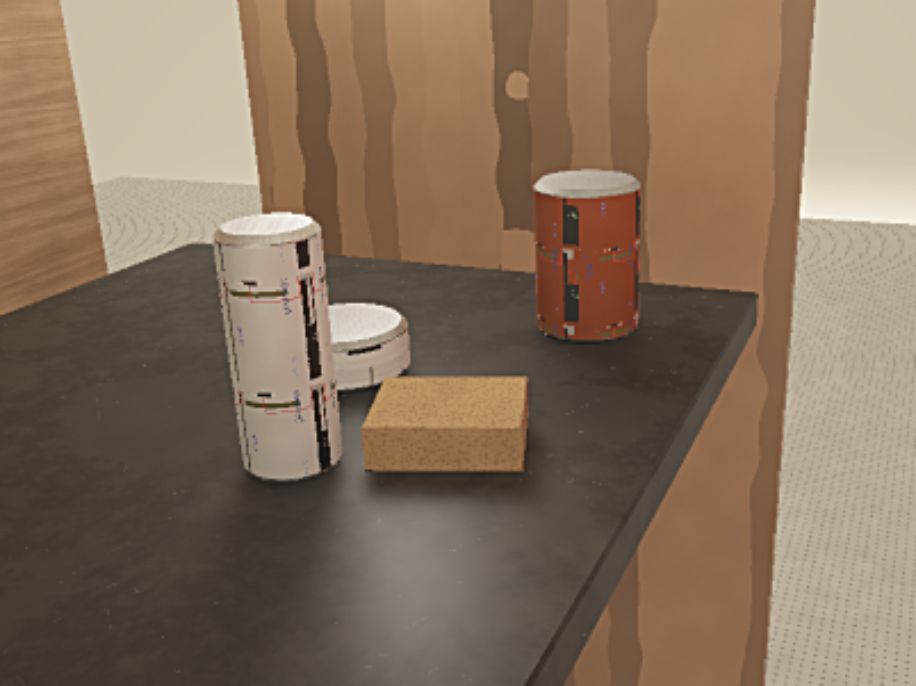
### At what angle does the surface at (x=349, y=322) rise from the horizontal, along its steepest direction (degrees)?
0°

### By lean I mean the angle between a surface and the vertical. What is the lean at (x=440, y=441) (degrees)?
1°

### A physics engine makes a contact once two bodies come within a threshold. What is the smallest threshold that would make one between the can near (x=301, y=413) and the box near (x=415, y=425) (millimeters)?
14 mm

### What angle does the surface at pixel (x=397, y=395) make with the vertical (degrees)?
90°

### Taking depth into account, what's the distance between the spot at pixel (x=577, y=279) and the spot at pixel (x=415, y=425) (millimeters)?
203 mm

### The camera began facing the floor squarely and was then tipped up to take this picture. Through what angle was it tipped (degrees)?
69°

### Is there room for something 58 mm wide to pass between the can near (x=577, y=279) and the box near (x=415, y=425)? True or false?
true

